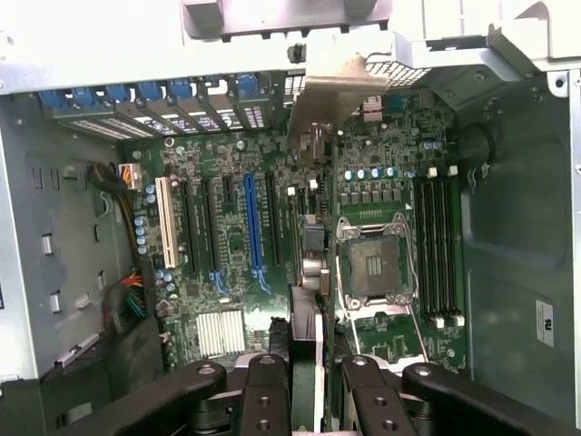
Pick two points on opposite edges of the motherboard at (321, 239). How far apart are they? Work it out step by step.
Physical span ≈ 31.6 cm
Opposite edges: (140, 253), (460, 230)
Apparent span = √((460 - 140)² + (253 - 230)²) = 321 px
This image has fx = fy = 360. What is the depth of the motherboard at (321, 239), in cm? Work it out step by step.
Depth = focal length × physical span / apparent span = 360 × 31.6 / 321 = 35.4 cm
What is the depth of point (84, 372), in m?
0.230
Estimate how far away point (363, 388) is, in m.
0.090
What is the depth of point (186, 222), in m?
0.344
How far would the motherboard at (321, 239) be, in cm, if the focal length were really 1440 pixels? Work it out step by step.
Depth = focal length × physical span / apparent span = 1440 × 31.6 / 321 = 141.8 cm
